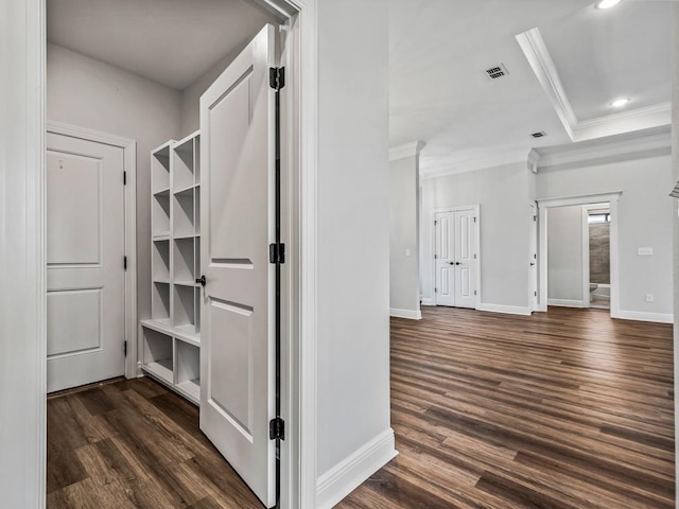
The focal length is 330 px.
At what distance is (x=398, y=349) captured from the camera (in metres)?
3.80

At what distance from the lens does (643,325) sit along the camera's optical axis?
5.04 meters

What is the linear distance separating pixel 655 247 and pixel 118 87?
7.42m

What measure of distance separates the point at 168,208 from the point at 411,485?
3013 mm

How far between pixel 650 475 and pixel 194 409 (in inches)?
103

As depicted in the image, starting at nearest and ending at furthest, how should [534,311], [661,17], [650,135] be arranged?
[661,17], [650,135], [534,311]

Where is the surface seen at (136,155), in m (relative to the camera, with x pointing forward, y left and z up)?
(3.12, 1.90, 0.93)

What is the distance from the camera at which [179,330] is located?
2.69m

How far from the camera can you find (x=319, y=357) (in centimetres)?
139

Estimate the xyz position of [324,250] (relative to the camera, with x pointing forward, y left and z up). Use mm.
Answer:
(1417, 65, 16)

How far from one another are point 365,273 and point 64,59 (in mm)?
3145

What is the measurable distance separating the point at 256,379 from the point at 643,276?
21.3ft

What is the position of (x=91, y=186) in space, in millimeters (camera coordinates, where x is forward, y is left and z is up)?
(2848, 2113, 584)

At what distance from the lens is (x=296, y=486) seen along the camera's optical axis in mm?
1301

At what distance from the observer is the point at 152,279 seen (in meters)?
3.17

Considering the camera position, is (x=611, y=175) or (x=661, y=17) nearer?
(x=661, y=17)

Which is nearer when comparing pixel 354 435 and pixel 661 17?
pixel 354 435

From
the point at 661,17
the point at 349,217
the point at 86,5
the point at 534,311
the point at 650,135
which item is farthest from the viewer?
the point at 534,311

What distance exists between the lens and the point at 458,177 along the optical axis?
689 cm

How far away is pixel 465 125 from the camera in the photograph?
16.1ft

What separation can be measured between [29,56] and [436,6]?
106 inches

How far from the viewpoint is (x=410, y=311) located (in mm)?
5719

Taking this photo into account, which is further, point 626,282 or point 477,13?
point 626,282
